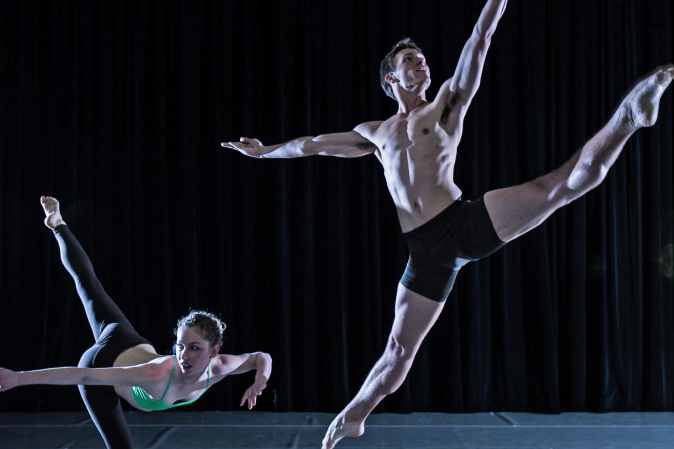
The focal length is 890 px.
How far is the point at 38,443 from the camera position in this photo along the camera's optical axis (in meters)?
7.29

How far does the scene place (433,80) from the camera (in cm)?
891

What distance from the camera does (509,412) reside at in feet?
29.4

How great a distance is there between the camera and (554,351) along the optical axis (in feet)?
29.1

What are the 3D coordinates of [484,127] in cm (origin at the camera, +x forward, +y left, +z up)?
(907, -149, 98)

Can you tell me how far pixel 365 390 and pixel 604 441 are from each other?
510cm

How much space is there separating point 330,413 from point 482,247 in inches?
252

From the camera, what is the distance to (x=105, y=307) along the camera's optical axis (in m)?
4.40

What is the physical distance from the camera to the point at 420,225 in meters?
2.82

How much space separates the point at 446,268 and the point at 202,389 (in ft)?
4.84

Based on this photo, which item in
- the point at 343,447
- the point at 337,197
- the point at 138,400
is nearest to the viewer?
the point at 138,400

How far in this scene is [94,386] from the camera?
4.38 metres

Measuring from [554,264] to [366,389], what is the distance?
21.0 ft

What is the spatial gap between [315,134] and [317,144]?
6.11m

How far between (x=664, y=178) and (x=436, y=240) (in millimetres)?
7099

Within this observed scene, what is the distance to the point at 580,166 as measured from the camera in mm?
2535

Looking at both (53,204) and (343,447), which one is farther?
(343,447)

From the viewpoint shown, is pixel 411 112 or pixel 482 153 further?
pixel 482 153

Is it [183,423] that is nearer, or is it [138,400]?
[138,400]

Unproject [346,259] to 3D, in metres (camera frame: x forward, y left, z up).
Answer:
(8.98, -0.09, -0.36)

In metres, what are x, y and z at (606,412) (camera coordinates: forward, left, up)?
(8.96, -2.69, -1.88)

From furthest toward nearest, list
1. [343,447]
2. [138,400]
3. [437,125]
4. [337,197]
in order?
[337,197]
[343,447]
[138,400]
[437,125]

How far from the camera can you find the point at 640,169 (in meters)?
9.19
